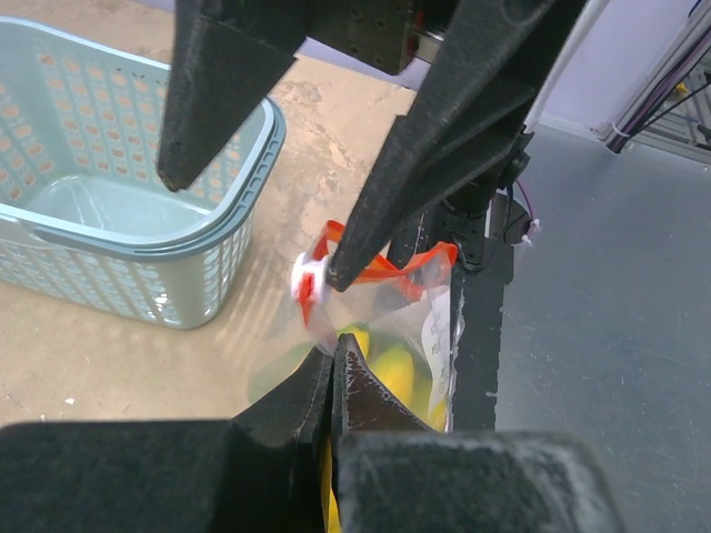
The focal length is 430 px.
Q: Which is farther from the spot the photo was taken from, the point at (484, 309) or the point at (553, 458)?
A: point at (484, 309)
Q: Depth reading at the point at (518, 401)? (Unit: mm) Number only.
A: 440
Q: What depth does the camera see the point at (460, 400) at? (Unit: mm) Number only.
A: 429
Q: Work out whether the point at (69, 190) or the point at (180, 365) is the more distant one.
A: point at (69, 190)
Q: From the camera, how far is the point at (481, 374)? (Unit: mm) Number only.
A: 449
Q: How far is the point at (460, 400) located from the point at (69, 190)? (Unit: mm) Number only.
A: 481
